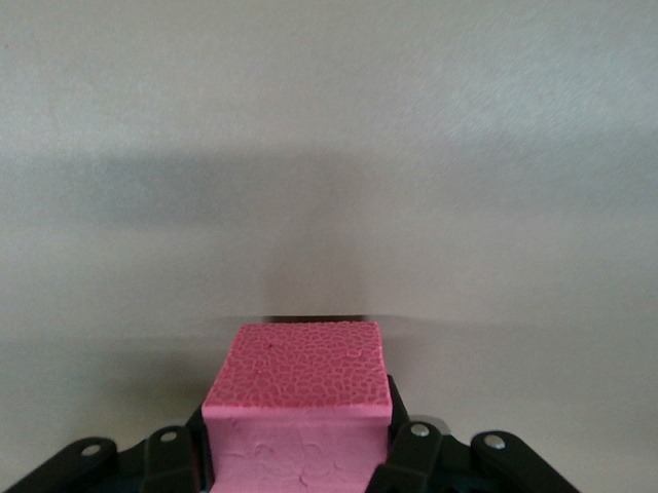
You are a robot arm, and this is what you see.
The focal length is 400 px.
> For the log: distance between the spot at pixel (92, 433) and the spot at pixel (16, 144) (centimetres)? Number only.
15
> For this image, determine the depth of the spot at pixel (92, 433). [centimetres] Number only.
20
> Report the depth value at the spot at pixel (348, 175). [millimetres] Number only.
165
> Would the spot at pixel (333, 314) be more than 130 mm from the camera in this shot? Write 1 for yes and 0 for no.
1
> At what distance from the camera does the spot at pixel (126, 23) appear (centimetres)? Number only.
16
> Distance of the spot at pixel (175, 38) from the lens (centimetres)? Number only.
16
